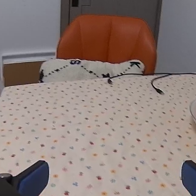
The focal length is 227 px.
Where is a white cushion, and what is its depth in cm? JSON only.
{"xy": [91, 69], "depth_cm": 99.6}
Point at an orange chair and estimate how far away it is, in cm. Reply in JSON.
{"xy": [105, 40], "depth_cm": 108.5}
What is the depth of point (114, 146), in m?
0.401
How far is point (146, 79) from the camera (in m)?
0.722
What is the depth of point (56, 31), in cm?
169.5
